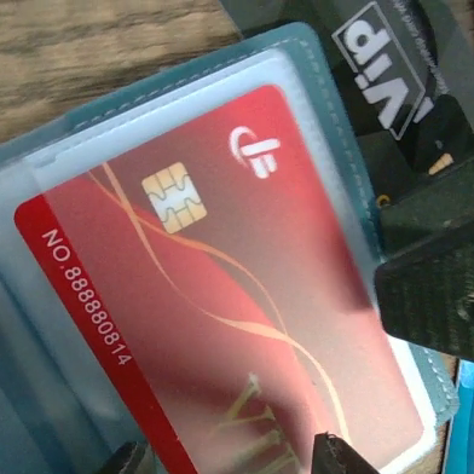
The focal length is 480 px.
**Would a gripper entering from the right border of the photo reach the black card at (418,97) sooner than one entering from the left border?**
Yes

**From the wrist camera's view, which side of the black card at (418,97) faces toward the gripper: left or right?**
Left

